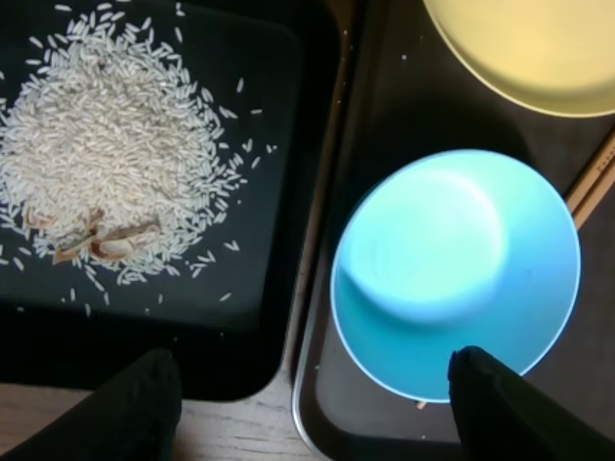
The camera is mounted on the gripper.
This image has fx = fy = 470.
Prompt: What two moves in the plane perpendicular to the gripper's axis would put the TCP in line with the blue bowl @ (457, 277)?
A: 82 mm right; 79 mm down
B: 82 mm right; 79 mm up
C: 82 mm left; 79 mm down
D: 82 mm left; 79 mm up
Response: A

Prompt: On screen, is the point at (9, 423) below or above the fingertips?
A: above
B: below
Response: B

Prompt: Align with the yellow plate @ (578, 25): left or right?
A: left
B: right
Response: B

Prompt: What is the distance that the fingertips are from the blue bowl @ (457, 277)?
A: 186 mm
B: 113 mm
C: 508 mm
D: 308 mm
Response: A

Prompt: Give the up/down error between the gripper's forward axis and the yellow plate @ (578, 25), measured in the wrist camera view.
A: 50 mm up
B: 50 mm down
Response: A

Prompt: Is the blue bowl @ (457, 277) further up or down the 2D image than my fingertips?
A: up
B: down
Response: A

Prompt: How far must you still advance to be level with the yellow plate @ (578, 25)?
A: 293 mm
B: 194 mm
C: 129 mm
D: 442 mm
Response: B

